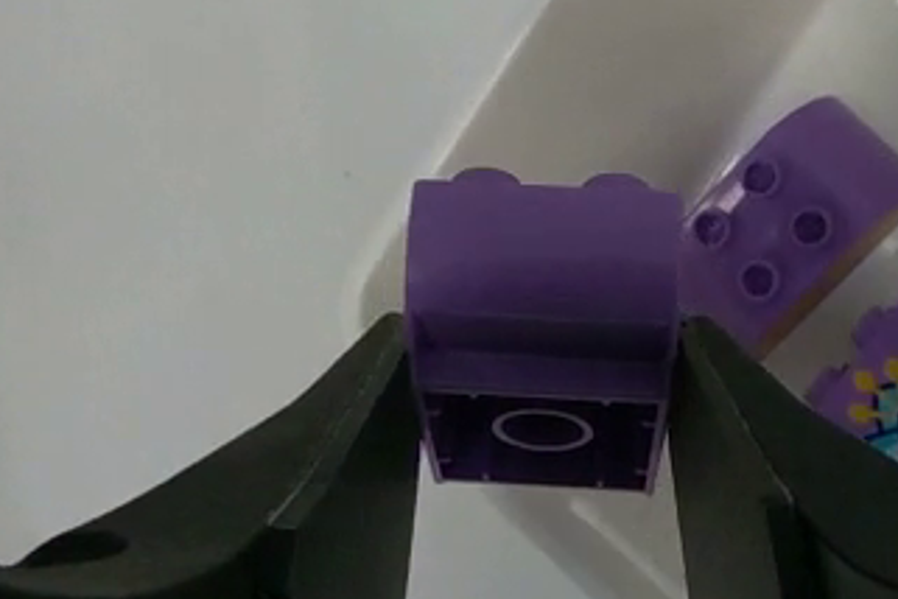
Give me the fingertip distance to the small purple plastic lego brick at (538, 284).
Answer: Around 28 millimeters to the small purple plastic lego brick at (538, 284).
